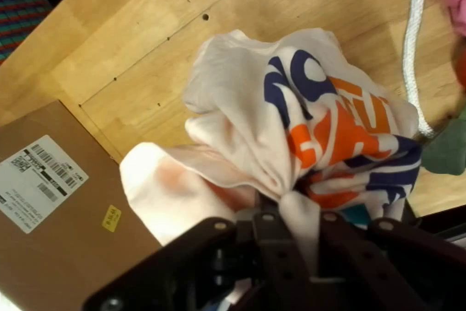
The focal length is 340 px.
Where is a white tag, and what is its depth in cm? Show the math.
Position in the image: (30, 183)
Edge pixels: (9, 157), (55, 207)
Size in pixels = √((55 − 9)² + (207 − 157)²) = 68 px
Real size ≈ 10.2 cm
Depth = focal length × real size / size in pixels = 340 × 10.2 / 68 = 51.0 cm
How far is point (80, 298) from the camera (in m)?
0.506
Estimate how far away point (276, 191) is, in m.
0.146
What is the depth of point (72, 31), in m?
0.573
